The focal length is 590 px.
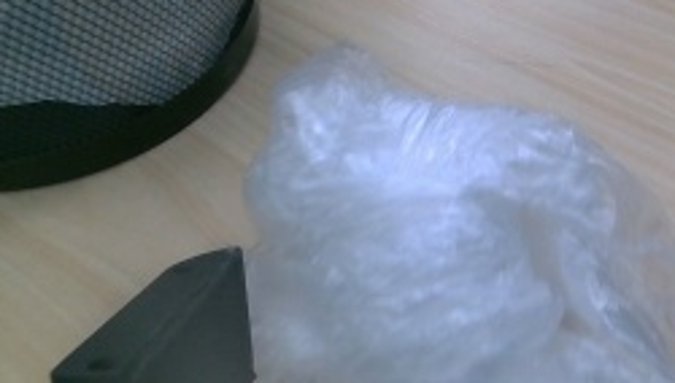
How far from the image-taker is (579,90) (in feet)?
0.821

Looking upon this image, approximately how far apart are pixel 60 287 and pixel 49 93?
72 millimetres

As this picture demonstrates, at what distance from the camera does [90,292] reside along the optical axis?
21.2 centimetres

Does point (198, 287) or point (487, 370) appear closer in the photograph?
point (198, 287)

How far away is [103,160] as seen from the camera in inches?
9.68

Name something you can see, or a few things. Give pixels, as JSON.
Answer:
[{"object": "plastic film", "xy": [473, 325]}]

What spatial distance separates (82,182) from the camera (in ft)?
0.805

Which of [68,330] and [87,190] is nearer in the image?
[68,330]

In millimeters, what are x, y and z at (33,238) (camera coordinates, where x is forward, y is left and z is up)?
(230, 109, -18)

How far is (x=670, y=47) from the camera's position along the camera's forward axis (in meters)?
0.262

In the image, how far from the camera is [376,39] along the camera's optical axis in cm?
28.6

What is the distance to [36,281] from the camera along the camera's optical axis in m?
0.217

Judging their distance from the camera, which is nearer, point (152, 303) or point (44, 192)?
point (152, 303)

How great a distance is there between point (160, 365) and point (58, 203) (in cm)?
18.6

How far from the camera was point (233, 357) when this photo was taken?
9.6cm

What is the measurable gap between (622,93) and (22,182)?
0.806 feet

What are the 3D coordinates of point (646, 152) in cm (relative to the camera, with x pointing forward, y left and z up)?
(22.4, -12.5, 1.6)

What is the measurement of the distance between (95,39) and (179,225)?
0.234 ft
